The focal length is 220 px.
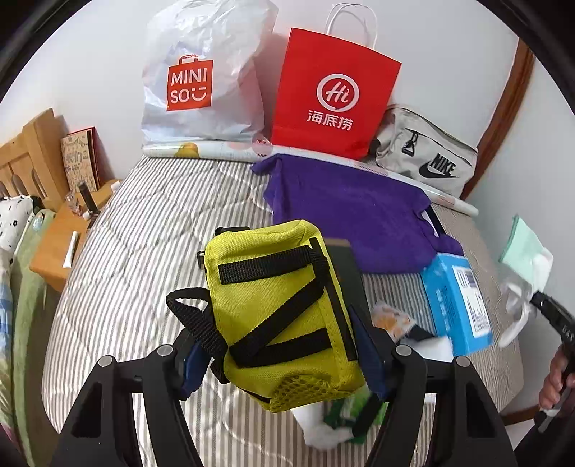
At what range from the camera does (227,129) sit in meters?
0.355

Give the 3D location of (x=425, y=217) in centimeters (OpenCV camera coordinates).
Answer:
(29.9, -6.8, 39.4)

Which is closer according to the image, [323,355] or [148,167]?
[323,355]

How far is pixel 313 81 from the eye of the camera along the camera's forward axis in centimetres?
32.6

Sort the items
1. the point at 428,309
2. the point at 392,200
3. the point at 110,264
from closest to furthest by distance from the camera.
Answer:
the point at 110,264 → the point at 428,309 → the point at 392,200

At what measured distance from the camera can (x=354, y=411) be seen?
0.161 meters

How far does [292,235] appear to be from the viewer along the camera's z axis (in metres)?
0.110

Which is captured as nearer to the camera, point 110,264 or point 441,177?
point 110,264

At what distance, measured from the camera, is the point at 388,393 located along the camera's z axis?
60mm

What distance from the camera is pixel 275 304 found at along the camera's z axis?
98 millimetres

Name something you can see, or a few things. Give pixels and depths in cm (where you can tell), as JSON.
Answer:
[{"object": "white Miniso bag", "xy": [201, 79], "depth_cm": 26.5}, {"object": "wooden headboard", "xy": [32, 155]}, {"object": "striped bed", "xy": [144, 252], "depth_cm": 25.0}, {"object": "grey Nike bag", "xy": [428, 155], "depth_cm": 41.1}, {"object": "purple cloth", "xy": [359, 219], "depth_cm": 35.2}, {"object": "red paper bag", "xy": [334, 93], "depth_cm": 34.4}]

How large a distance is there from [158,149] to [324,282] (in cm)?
41.4

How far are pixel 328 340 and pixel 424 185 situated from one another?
0.513 m

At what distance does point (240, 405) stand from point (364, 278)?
0.223 meters

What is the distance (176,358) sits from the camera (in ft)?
0.233

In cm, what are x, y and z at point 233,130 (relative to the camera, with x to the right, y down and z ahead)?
(-9.4, -22.1, 36.0)

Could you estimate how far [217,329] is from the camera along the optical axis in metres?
0.093

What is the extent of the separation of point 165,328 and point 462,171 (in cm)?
72.1
